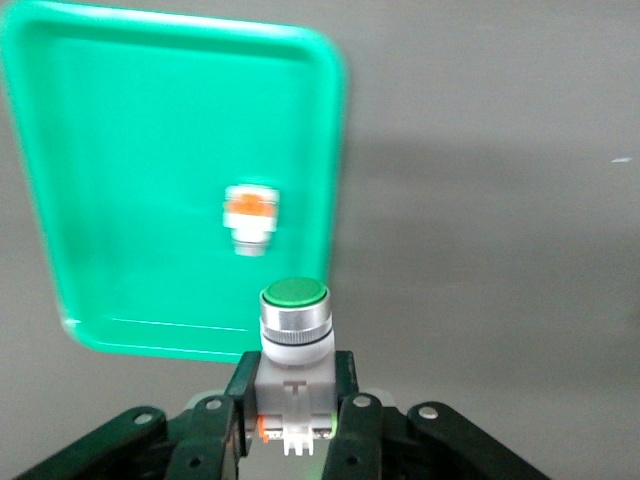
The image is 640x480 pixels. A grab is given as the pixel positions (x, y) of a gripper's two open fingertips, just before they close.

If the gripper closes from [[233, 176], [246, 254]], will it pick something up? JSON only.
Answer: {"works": true}

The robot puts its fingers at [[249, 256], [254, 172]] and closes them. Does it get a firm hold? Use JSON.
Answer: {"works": true}

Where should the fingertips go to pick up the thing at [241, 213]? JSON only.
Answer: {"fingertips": [[224, 215], [285, 219]]}

